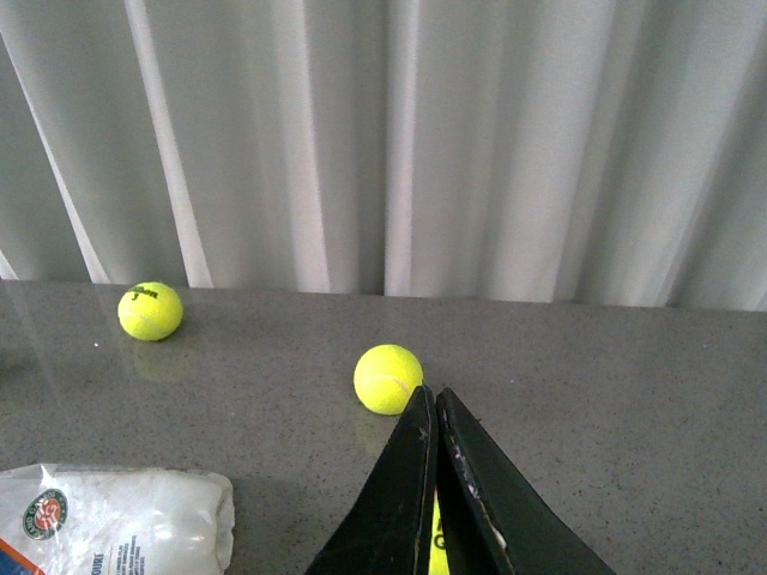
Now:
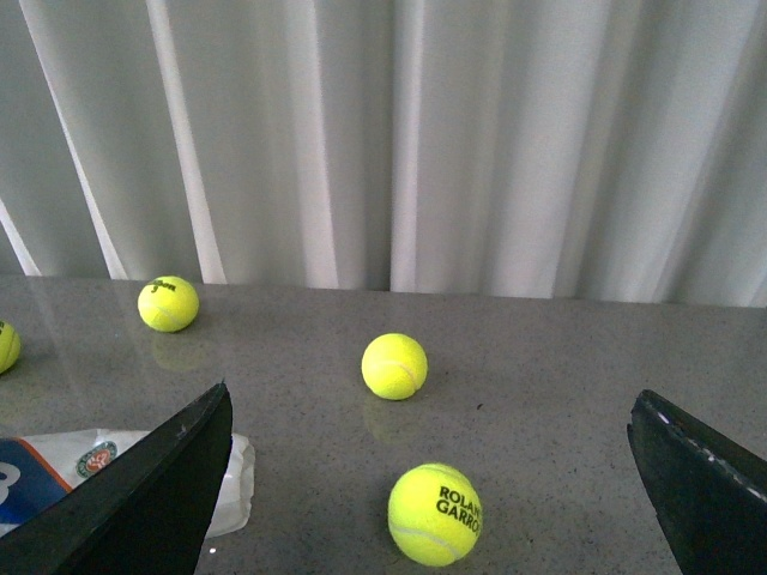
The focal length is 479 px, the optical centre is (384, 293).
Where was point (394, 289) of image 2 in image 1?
[389, 293]
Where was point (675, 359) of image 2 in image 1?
[681, 368]
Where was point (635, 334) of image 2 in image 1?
[639, 341]
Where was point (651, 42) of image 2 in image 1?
[658, 35]
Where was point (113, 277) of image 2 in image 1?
[94, 281]
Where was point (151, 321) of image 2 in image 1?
[132, 330]
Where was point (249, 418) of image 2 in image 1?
[235, 436]
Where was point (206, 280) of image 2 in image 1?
[192, 284]
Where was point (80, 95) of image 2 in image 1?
[54, 90]
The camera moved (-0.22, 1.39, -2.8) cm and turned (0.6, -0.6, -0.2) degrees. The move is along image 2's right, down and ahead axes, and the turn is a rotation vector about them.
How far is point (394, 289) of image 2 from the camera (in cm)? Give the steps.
In image 1: (389, 293)
Lens distortion: small
With the camera's turn undone = (389, 293) rotated by (-0.6, 0.6, 0.2) degrees = (394, 298)
Disparity in y = 298 − 289 = 9 px, too small to triangulate
Estimated depth ≈ 72.6 cm
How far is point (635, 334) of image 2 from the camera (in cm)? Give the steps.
In image 1: (639, 341)
Lens distortion: small
With the camera's turn undone = (639, 341) rotated by (-0.6, 0.6, 0.2) degrees = (646, 347)
Disparity in y = 347 − 334 = 13 px
Pixels from centre = 347 − 293 = 54 px
Depth = (focal length × move down − pixels from centre × move ahead) / disparity = (479 × 1.39 − 54 × (-2.8)) / 13 = (665.81 − (-151.2)) / 13 = 817.01 / 13 = 62.8 cm
